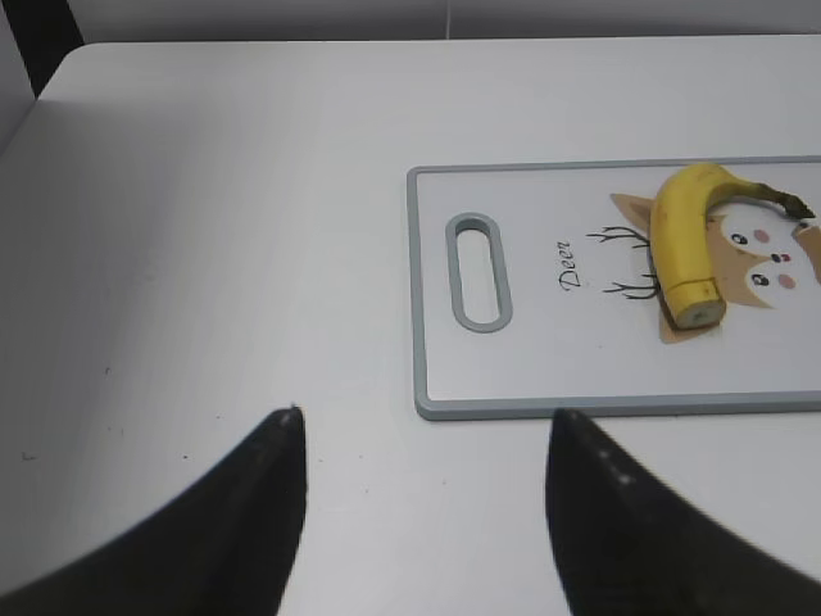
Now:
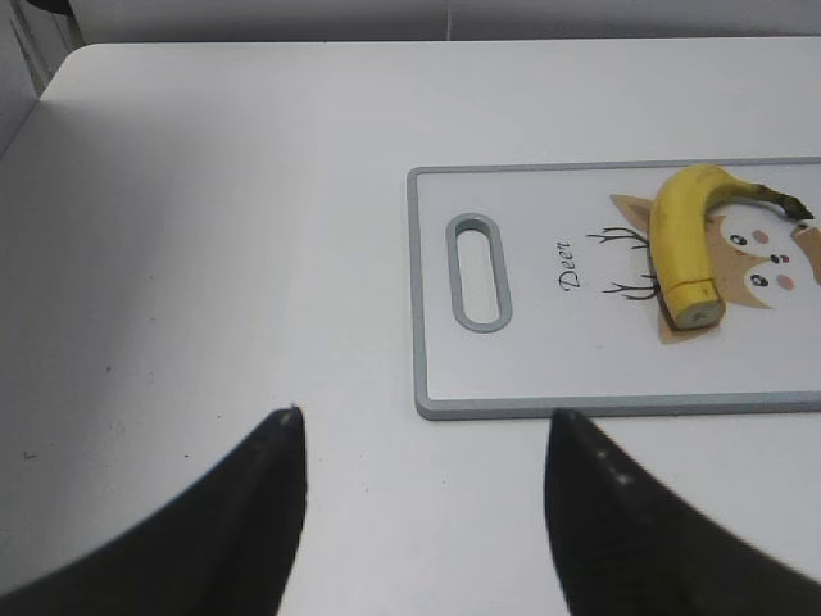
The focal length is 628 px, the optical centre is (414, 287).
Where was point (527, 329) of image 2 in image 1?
[528, 329]
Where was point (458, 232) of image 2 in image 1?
[458, 232]
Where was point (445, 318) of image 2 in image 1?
[445, 319]
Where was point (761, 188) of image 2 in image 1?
[762, 186]
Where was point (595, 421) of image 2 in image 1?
[597, 421]
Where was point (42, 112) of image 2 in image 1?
[41, 111]
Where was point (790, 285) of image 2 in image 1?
[791, 284]
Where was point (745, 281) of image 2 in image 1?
[746, 280]
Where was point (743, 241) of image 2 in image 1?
[743, 240]
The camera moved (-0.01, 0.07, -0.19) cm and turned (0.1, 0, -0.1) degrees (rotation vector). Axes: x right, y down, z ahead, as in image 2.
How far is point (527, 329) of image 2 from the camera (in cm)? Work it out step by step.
Same point in image 1: (528, 329)
Lens distortion: small
Without the rotation = (528, 329) rotated by (-0.1, 0, 0.1) degrees = (528, 330)
Parallax in x = 528 - 527 = 1 px, too small to triangulate
Depth ~ 42.2 cm
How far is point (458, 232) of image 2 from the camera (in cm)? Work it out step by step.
Same point in image 1: (458, 232)
Lens distortion: small
Without the rotation = (458, 232) rotated by (-0.1, 0, 0.1) degrees = (458, 233)
Parallax in y = 233 - 232 = 1 px, too small to triangulate
Depth ~ 48.4 cm
